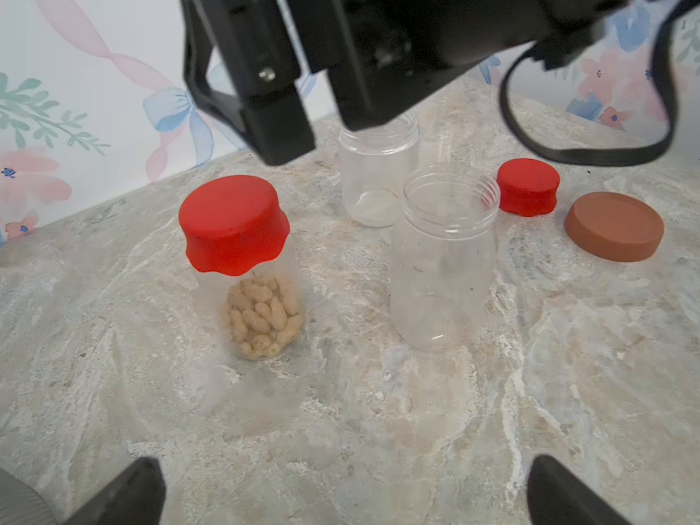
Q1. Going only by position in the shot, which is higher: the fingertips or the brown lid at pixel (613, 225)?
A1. the brown lid at pixel (613, 225)

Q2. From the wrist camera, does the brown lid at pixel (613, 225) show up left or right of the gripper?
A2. right

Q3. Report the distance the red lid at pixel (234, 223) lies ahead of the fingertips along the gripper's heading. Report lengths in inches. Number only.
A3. 6.1

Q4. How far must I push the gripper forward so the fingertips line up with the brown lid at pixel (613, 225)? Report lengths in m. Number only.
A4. 0.280

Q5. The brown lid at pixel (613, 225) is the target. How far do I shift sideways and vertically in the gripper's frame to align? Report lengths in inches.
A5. right: 10.2, down: 2.2

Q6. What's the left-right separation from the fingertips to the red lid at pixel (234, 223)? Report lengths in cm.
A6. left: 6.8

